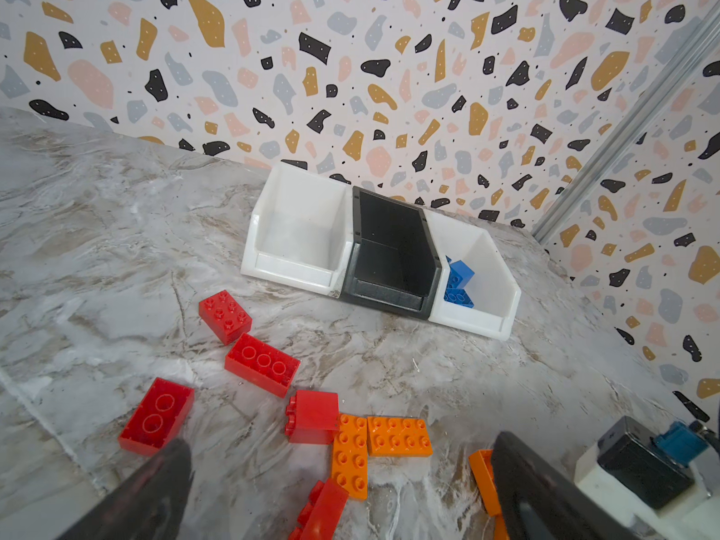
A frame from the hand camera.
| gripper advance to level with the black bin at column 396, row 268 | 38.5 cm |
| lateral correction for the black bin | 9.6 cm right |
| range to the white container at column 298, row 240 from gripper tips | 39.1 cm |
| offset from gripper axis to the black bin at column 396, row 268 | 9.6 cm right / 11.3 cm down |
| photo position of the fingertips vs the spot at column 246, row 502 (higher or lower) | higher |
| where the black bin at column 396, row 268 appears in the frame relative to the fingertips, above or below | above |
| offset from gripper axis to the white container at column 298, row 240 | 5.7 cm left / 6.6 cm down |
